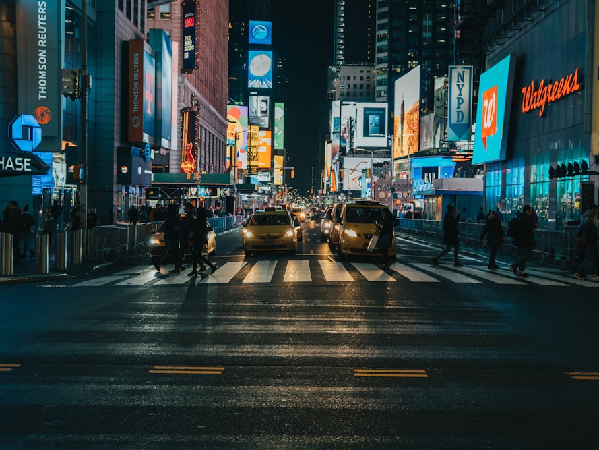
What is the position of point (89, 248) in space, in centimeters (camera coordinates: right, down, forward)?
(-658, 74, 2168)

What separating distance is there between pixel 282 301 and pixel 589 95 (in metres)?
28.7

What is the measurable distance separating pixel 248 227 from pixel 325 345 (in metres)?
16.5

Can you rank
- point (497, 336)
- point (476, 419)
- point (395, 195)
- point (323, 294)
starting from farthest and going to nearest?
1. point (395, 195)
2. point (323, 294)
3. point (497, 336)
4. point (476, 419)

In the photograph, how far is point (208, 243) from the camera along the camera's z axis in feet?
77.5

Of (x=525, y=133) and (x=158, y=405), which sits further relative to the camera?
(x=525, y=133)

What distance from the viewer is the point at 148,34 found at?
6336 cm

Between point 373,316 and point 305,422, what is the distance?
586cm

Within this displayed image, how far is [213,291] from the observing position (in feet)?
48.2

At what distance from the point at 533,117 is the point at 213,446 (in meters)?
44.5

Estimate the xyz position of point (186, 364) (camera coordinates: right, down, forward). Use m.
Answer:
(-1.28, 1.58, 7.80)

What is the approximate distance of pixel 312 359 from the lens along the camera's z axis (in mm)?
8092

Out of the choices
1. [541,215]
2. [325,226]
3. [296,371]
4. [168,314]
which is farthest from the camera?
[541,215]

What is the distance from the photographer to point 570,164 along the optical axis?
1393 inches

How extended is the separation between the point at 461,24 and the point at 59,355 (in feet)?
192

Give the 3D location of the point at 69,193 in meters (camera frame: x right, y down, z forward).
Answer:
(-15.13, -2.04, 45.47)

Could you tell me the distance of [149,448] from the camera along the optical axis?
199 inches

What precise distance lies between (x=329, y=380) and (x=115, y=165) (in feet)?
156

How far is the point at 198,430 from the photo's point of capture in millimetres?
5463

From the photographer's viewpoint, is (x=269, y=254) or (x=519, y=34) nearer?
(x=269, y=254)

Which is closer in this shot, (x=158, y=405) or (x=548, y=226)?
(x=158, y=405)

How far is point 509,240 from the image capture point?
2974 centimetres

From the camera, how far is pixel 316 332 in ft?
32.5
